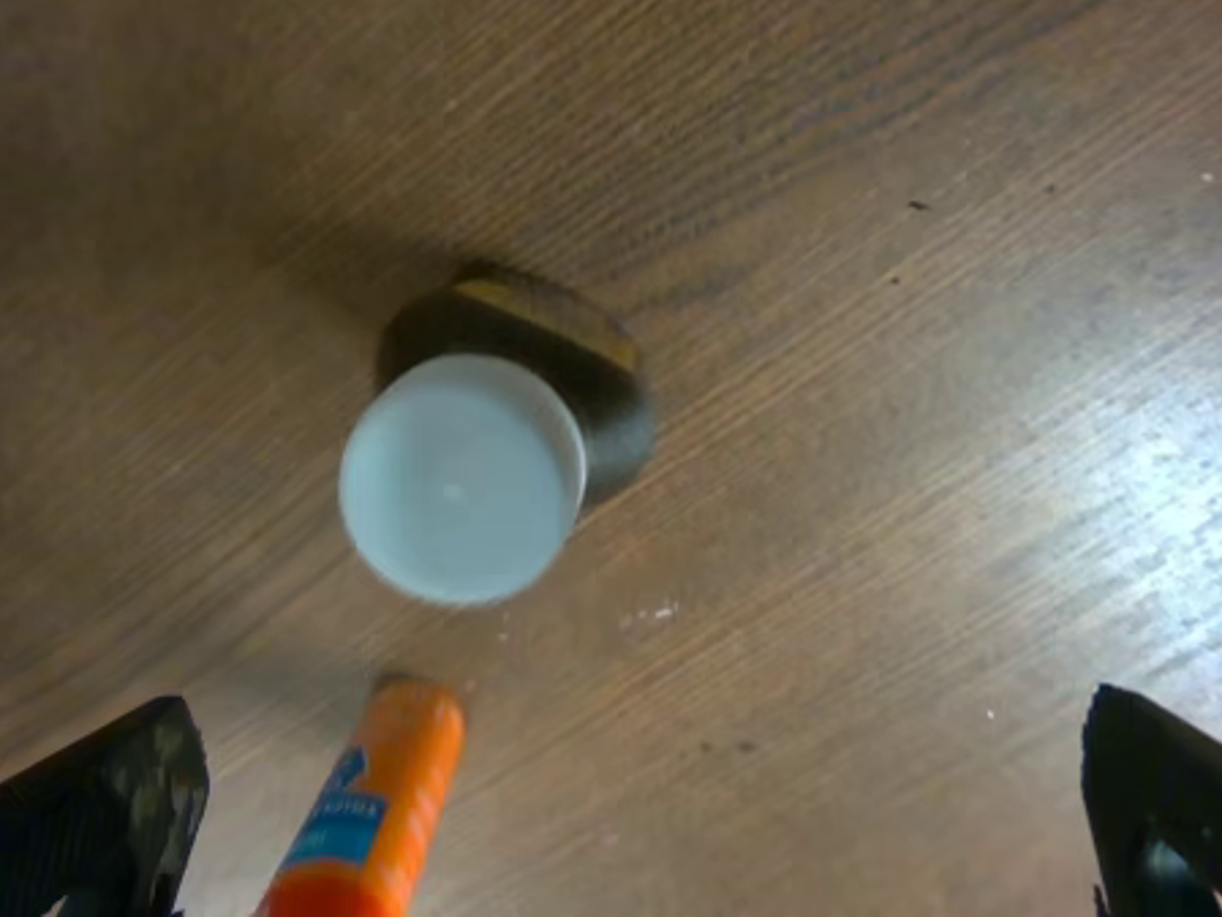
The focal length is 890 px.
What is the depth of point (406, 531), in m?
0.107
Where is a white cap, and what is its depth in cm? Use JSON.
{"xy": [464, 466], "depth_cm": 10.5}
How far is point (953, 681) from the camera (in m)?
0.232
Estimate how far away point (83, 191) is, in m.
0.209
